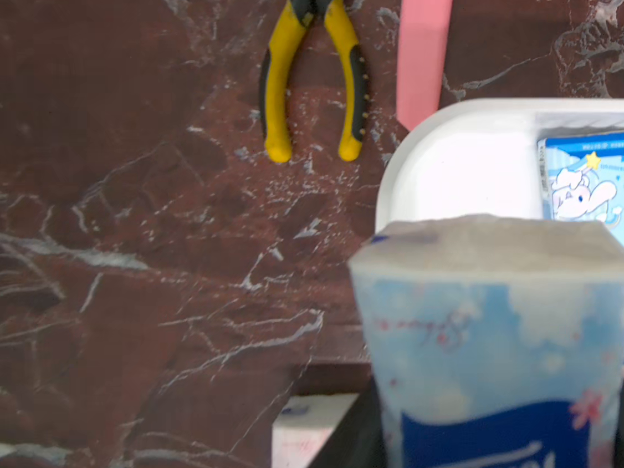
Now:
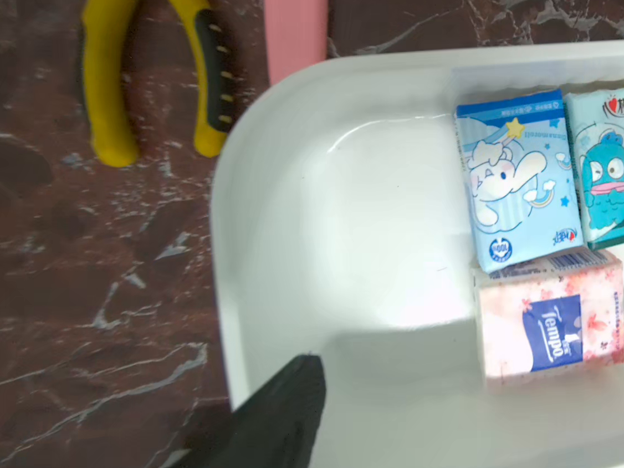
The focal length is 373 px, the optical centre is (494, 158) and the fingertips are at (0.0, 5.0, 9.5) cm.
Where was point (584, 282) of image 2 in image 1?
out of view
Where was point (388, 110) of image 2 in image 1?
[488, 136]
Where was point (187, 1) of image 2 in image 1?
[344, 38]
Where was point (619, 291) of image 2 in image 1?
out of view
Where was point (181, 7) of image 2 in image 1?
[340, 43]
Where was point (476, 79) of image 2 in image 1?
[564, 119]
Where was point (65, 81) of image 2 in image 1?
[243, 91]
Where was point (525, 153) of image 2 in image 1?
[600, 181]
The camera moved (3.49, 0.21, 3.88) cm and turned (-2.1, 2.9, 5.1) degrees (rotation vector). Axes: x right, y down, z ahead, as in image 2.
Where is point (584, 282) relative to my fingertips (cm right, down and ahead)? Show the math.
Match in image 1: out of view, so can't triangulate
Depth ≈ 18.3 cm
Right of the camera ≈ 4.5 cm
Down from the camera ≈ 5.7 cm
From the fingertips = (right, down, depth) - fingertips = (4.5, 5.7, 18.3) - (0.0, 5.0, 9.5) = (4.5, 0.7, 8.8) cm
Between the fingers? no
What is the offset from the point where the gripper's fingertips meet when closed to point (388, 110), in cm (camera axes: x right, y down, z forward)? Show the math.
Match in image 1: (488, 136)
Lens distortion: small
Without the rotation = (488, 136) rotated by (2.1, -2.9, -5.1) degrees = (467, 124)
Shift in x = 467 - 388 = 79 px
Pixels from centre = 467 - 494 = -27 px
Depth = (focal length × move right - pixels from centre × move ahead) / shift = (373 × 3.49 - (-27) × 3.88) / 79 = (1301.77 - (-104.76)) / 79 = 1406.53 / 79 = 17.8 cm
Right of the camera ≈ -5.0 cm
Down from the camera ≈ -2.1 cm
From the fingertips = (right, down, depth) - fingertips = (-5.0, -2.1, 17.8) - (0.0, 5.0, 9.5) = (-5.0, -7.1, 8.3) cm
Between the fingers? no
